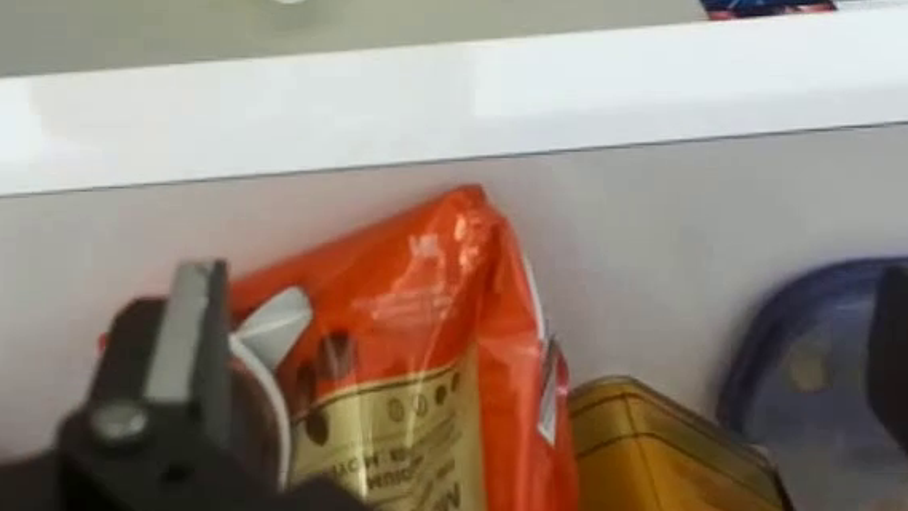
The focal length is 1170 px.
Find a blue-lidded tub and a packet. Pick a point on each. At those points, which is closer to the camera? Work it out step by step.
Blue-lidded tub: at (801, 387), depth ≈ 28.9 cm
Packet: at (404, 324), depth ≈ 23.5 cm
Compare the depths: 23.5 < 28.9
Answer: packet
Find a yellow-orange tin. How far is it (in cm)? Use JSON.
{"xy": [675, 475], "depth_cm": 29.5}
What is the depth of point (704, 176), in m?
0.266
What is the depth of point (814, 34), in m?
0.276
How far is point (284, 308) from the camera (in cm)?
24.7
